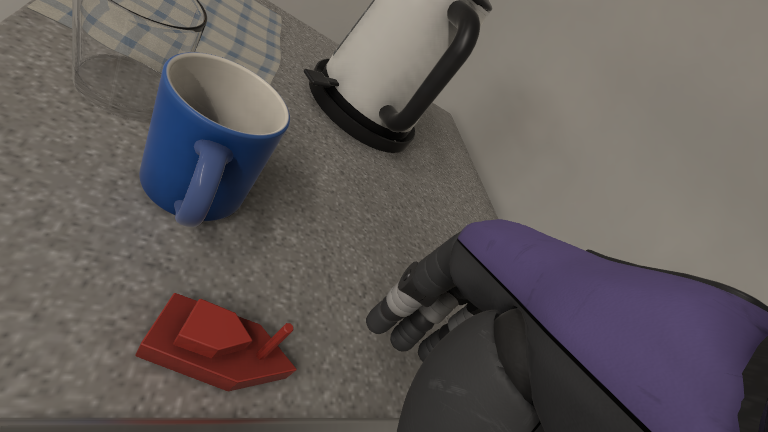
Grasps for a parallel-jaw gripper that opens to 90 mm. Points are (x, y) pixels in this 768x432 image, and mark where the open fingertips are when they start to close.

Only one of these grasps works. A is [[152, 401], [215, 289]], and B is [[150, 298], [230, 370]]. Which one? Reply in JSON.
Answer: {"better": "A", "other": "finger_hits_object"}

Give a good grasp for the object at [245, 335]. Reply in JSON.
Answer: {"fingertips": [[160, 308], [292, 354]]}

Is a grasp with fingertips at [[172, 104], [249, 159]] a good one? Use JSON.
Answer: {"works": false, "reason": "too_narrow"}

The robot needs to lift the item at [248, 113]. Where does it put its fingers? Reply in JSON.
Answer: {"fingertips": [[148, 89], [261, 176]]}

